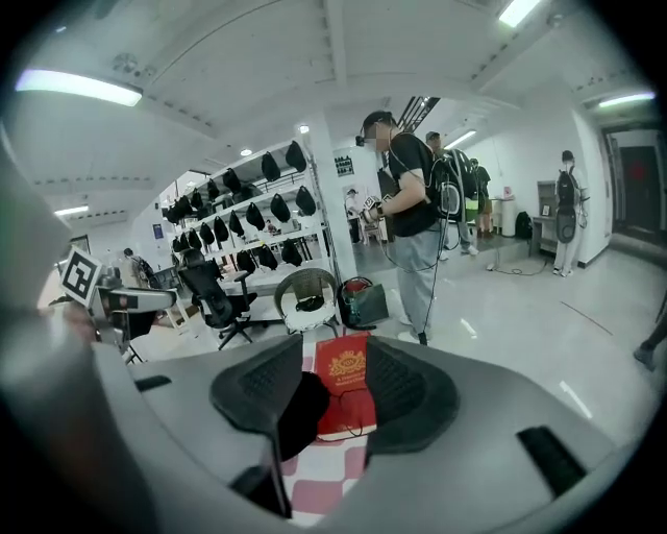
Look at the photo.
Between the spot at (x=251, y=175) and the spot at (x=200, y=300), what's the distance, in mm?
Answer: Best guess: 1536 mm.
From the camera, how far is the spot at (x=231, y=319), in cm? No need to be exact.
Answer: Roughly 136 cm.
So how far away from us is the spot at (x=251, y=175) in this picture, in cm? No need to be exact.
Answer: Its depth is about 169 cm.
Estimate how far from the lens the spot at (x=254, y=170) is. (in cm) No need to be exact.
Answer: I'd say 156 cm.
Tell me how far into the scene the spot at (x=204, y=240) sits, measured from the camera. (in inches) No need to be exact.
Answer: 58 in from the camera.
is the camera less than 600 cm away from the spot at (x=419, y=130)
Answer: Yes
